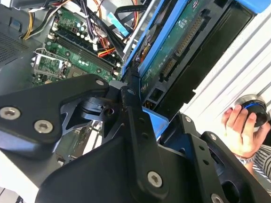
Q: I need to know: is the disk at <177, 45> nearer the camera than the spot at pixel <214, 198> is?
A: nope
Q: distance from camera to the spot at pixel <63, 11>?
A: roughly 359 mm
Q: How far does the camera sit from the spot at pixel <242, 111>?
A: roughly 426 mm
